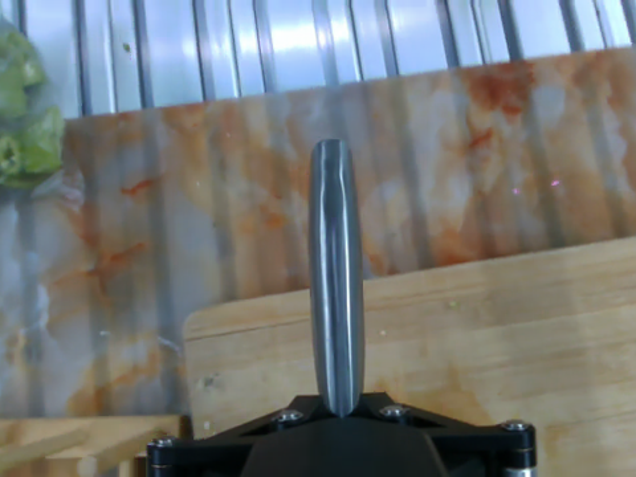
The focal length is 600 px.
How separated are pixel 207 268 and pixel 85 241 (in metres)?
0.078

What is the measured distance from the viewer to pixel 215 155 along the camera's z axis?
15.19 inches

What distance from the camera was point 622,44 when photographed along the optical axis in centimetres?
38.3

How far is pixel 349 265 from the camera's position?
153mm

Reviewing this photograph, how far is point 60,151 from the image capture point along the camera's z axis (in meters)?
0.376

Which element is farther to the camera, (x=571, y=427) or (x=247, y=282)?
(x=247, y=282)

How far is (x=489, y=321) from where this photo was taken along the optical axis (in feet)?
1.099

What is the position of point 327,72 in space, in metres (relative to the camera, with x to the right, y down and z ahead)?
(0.007, -0.109, 0.394)

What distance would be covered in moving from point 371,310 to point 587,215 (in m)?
0.147

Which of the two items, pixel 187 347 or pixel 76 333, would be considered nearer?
pixel 187 347

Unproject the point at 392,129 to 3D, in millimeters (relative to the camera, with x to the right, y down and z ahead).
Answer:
(48, -70, 382)

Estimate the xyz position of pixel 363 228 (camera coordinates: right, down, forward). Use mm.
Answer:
(28, -6, 369)

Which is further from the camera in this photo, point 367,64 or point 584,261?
point 367,64

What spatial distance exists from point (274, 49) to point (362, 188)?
4.40 inches

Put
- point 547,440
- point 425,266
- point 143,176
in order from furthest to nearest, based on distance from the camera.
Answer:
1. point 143,176
2. point 425,266
3. point 547,440

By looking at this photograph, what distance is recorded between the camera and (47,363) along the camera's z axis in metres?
0.365

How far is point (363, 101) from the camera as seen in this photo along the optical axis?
387mm

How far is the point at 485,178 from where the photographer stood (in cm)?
37.0

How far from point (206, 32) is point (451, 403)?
0.283 meters

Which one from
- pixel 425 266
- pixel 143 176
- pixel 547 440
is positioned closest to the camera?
pixel 547 440

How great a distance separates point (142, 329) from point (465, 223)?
20.7 centimetres

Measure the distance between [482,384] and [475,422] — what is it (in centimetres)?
2.0

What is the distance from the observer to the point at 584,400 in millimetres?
322
